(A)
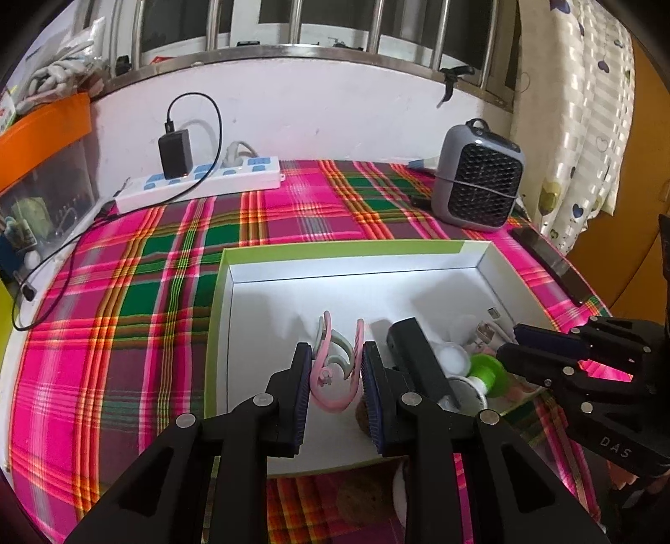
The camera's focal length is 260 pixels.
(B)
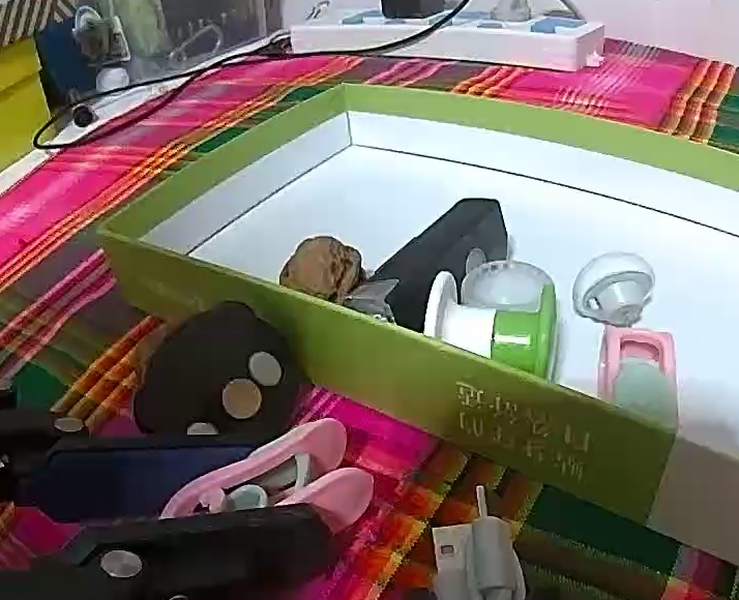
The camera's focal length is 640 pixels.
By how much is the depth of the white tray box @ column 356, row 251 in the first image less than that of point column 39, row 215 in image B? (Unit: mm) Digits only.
153

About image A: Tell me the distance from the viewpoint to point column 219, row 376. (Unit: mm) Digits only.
127

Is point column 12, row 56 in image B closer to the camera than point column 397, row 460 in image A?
no

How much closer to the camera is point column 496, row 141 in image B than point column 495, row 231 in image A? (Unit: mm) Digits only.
51

